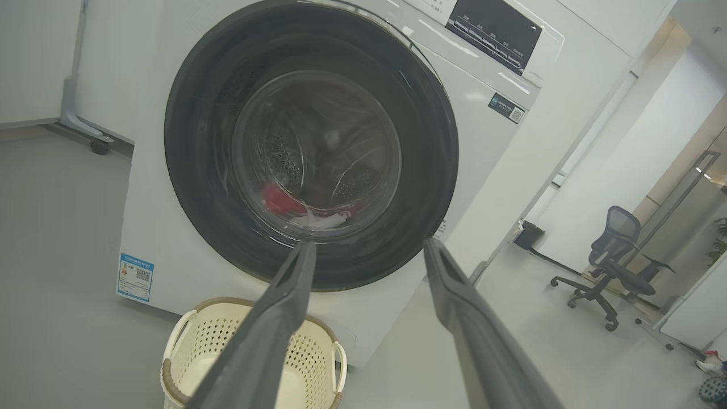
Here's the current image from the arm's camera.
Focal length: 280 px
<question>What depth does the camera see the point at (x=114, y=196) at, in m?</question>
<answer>About 0.851 m.</answer>
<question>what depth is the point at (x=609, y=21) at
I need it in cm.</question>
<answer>About 93.7 cm.</answer>
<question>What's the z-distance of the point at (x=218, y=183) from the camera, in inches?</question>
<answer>About 18.9 in.</answer>
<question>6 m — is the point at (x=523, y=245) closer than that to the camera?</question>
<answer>Yes.</answer>
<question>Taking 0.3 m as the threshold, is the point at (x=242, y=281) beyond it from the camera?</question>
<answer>Yes.</answer>
